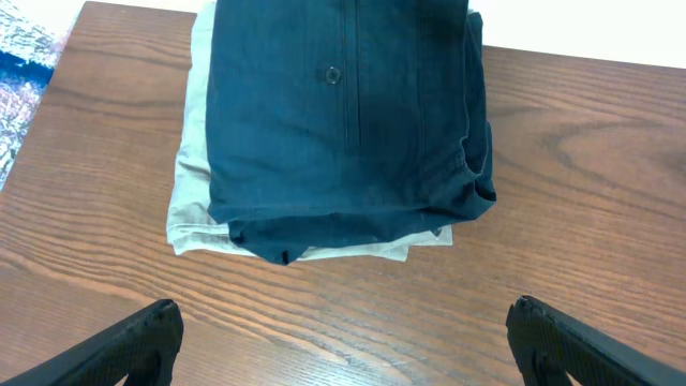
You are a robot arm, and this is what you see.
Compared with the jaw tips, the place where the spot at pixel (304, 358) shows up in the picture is lower.
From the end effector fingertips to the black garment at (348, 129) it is 8.5 inches.
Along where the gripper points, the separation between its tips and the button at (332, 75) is 9.5 inches.
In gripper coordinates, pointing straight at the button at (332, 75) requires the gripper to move up.
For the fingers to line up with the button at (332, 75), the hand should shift 0.4 inches left.
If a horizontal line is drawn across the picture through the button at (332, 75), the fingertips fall below it.
